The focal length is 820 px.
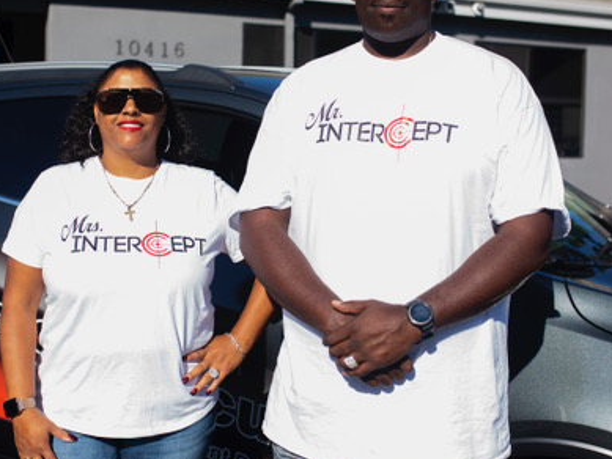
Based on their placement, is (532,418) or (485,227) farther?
(532,418)

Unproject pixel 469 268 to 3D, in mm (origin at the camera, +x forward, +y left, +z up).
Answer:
(1661, -330, -77)

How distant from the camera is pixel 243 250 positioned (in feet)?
6.24

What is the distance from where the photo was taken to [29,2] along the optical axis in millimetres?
7864

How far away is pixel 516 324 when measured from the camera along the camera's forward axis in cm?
221

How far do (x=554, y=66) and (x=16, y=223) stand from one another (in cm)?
921

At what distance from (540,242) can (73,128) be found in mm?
1294

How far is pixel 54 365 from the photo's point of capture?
79.0 inches

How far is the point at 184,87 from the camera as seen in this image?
2.76 meters

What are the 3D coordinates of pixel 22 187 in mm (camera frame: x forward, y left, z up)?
(2853, 996, 147)

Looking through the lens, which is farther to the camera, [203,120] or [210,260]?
[203,120]

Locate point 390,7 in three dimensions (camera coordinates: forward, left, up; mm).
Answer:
(1760, -185, 484)

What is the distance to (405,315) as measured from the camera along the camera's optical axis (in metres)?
1.64

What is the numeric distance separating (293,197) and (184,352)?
524 mm

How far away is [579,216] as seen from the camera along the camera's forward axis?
3122 millimetres

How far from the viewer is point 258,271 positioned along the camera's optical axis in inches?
72.0

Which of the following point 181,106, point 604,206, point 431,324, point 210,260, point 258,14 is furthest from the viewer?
point 258,14

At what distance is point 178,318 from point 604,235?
1737 millimetres

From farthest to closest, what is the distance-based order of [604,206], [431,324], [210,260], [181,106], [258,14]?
[258,14] → [604,206] → [181,106] → [210,260] → [431,324]

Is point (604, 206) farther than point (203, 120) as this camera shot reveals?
Yes

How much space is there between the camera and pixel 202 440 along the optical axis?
2.09m

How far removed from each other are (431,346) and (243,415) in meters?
0.91

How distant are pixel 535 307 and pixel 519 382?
8.1 inches
